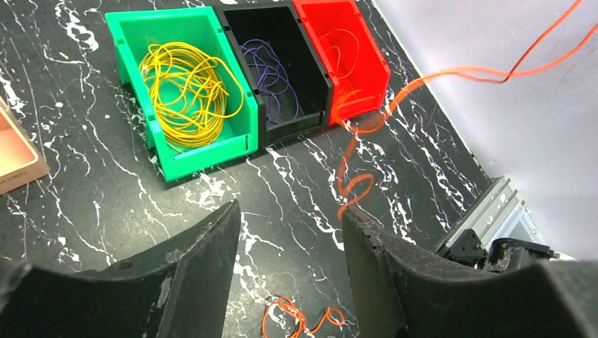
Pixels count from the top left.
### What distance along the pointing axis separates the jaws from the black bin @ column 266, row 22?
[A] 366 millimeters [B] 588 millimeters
[A] 366 millimeters

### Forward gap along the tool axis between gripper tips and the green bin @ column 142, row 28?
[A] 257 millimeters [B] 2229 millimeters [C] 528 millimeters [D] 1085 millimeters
[A] 257 millimeters

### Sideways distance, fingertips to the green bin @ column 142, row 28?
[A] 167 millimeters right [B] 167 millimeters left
[B] 167 millimeters left

